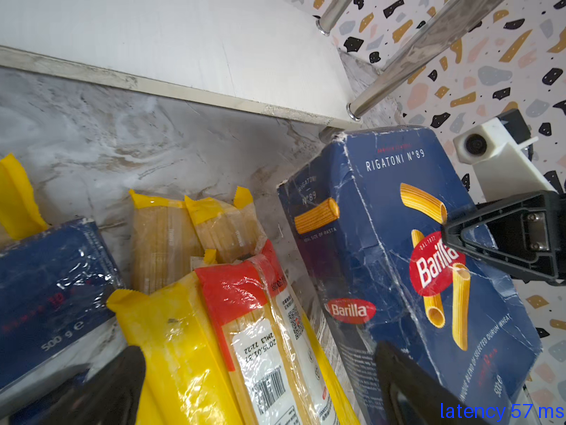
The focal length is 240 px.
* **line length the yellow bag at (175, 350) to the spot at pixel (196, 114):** 25 centimetres
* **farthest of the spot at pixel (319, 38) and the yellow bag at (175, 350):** the spot at pixel (319, 38)
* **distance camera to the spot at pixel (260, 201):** 31 centimetres
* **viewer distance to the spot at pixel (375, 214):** 17 centimetres
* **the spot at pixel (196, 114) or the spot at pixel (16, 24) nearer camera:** the spot at pixel (16, 24)
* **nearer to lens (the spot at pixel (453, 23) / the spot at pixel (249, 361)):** the spot at pixel (249, 361)
